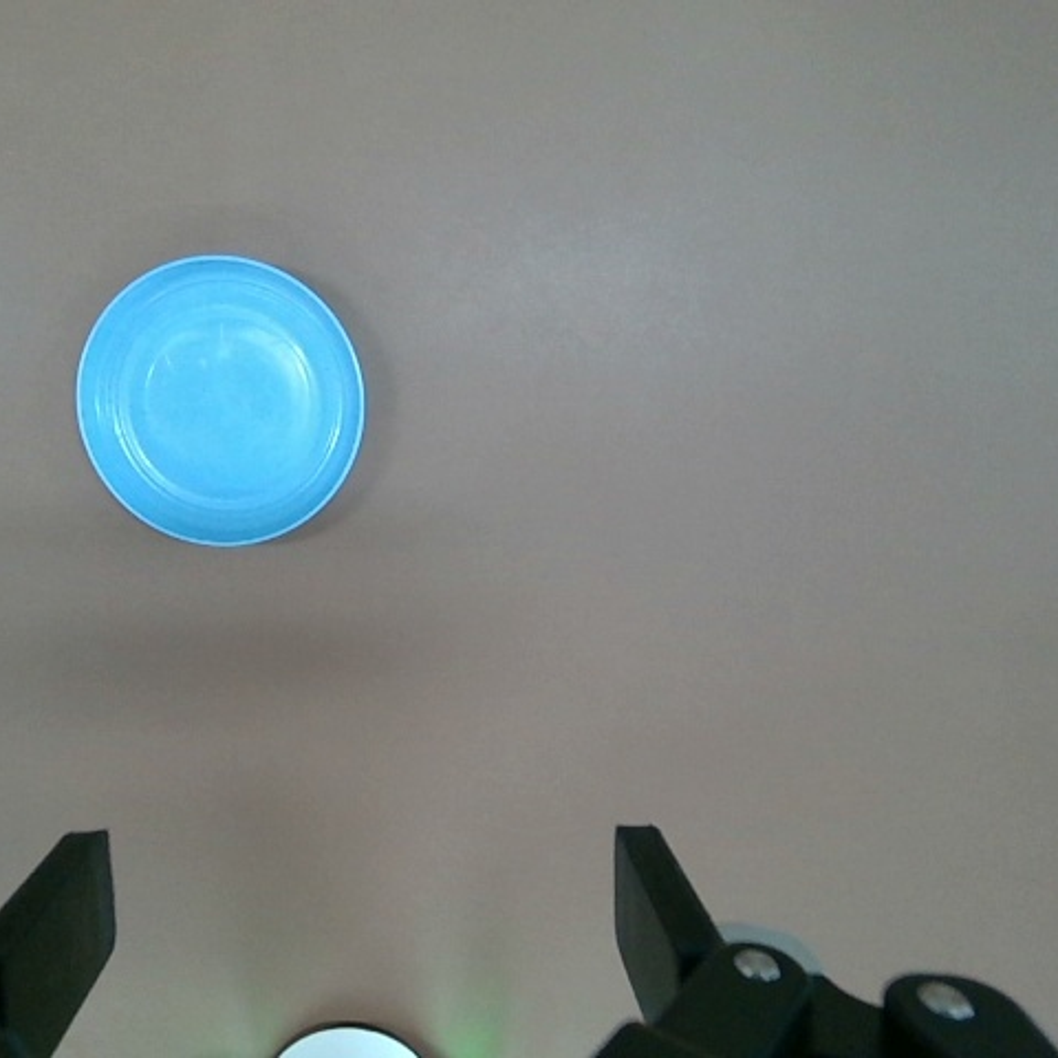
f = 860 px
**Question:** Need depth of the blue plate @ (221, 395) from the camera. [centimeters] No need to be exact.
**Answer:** Around 60 cm.

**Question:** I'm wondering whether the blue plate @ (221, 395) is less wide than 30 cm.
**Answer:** Yes.

